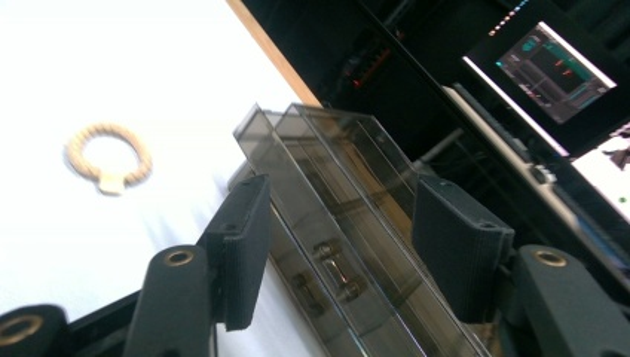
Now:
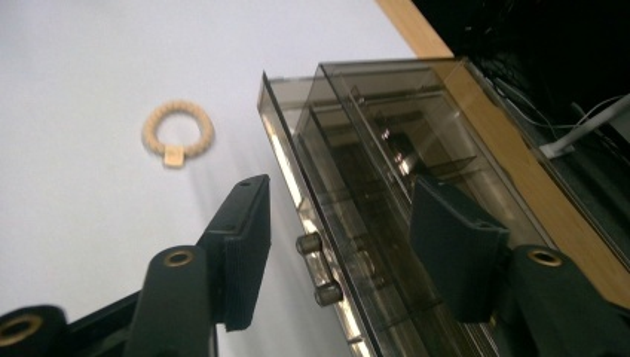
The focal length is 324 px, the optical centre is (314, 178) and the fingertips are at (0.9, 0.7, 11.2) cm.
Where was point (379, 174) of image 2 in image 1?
[346, 197]
